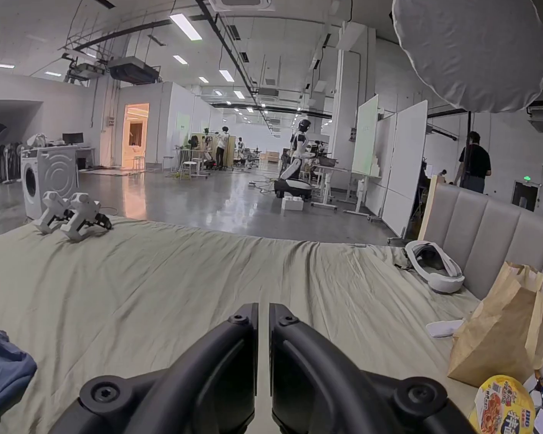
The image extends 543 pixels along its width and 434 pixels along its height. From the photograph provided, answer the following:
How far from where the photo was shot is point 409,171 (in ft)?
8.046

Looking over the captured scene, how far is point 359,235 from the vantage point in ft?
8.788

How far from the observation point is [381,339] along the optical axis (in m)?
0.406

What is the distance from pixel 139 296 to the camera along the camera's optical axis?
1.458 ft

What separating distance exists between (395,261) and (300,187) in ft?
10.716

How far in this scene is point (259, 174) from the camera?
21.257 feet

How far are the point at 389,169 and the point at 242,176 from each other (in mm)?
4110

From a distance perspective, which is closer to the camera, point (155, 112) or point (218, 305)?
point (218, 305)

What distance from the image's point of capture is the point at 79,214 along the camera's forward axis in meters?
0.649

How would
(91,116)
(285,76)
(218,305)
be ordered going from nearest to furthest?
1. (218,305)
2. (91,116)
3. (285,76)

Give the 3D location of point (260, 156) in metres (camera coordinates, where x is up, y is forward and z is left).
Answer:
(1.899, 6.677, 0.336)

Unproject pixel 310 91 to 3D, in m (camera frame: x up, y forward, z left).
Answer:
(4.218, 6.536, -1.327)

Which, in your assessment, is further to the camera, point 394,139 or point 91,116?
point 91,116

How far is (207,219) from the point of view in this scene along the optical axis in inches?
107.90

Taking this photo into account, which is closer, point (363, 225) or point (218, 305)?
point (218, 305)

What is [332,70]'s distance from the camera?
572.0 centimetres

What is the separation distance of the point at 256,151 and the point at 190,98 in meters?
3.110

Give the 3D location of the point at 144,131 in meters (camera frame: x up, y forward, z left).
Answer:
(2.850, 6.101, 4.200)

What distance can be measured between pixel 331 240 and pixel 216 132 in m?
5.653

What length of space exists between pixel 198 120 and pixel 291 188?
4.717 m

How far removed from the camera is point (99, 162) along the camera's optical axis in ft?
17.627

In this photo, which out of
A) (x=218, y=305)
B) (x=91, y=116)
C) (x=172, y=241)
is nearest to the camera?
(x=218, y=305)

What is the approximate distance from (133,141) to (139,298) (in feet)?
25.379
